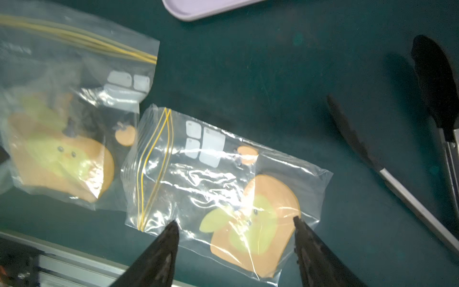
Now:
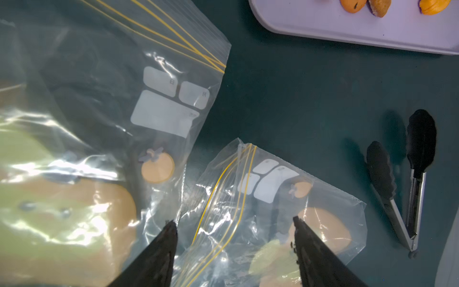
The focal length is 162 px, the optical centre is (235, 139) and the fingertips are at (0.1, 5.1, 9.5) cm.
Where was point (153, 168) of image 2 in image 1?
[123, 135]
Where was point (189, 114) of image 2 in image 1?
[137, 95]
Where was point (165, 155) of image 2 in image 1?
[130, 127]
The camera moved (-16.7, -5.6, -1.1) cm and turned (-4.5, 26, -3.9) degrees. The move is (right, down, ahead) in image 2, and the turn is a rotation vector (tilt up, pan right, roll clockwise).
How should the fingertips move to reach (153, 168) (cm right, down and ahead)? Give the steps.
Match in image 1: (123, 135)
Lens distortion: small
With the camera's turn undone = (123, 135) rotated by (4.5, -26, 3.9) degrees = (-54, 98)
Shift in x = -54 − 153 = -207 px
Pixels from centre = -54 − 235 = -289 px
Depth = (focal length × move right − pixels from centre × move ahead) / shift = (162 × (-16.7) − (-289) × (-1.1)) / (-207) = (-2705.4 − 317.9) / (-207) = -3023.3 / (-207) = 14.6 cm
Right of the camera ≈ -7.4 cm
Down from the camera ≈ 2.4 cm
Offset = (right, down, depth) − fingertips = (-7.4, 2.4, 14.6) − (0.1, 5.1, 9.5) = (-7.5, -2.7, 5.1) cm
Would closing now pinch that exact spot? no
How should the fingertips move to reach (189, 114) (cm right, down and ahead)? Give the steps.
Match in image 1: (137, 95)
Lens distortion: small
With the camera's turn undone = (137, 95) rotated by (4.5, -26, 3.9) degrees = (-17, 36)
Shift in x = -17 − 189 = -206 px
Pixels from centre = -17 − 235 = -252 px
Depth = (focal length × move right − pixels from centre × move ahead) / shift = (162 × (-16.7) − (-252) × (-1.1)) / (-206) = (-2705.4 − 277.2) / (-206) = -2982.6 / (-206) = 14.5 cm
Right of the camera = (x − centre x) × depth / focal length = (189 − 235) × 14.5 / 162 = -4.1 cm
Down from the camera = (y − centre y) × depth / focal length = (114 − 139) × 14.5 / 162 = -2.2 cm
Offset = (right, down, depth) − fingertips = (-4.1, -2.2, 14.5) − (0.1, 5.1, 9.5) = (-4.2, -7.3, 5.0) cm
Would closing now pinch that exact spot? no
